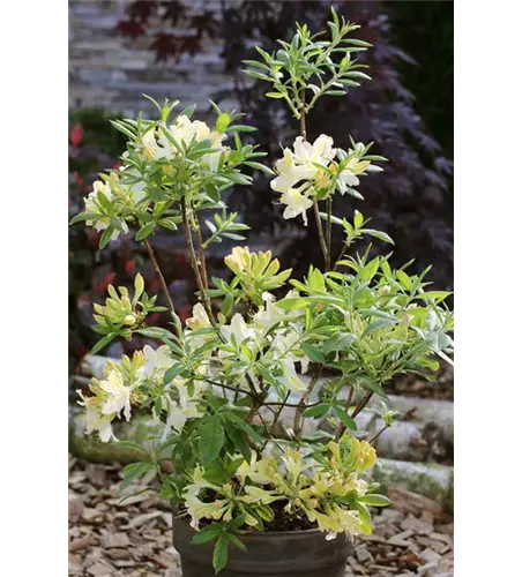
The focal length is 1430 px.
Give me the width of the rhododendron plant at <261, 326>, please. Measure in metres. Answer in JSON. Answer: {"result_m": 0.454}
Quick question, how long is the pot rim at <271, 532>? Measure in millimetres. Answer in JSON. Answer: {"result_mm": 216}
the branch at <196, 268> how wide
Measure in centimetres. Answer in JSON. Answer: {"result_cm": 0.8}
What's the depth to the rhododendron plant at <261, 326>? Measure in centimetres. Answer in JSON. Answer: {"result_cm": 182.0}
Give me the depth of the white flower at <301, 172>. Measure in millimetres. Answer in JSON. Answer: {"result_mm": 1822}
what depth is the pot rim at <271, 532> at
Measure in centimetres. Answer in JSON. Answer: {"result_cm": 181.8}
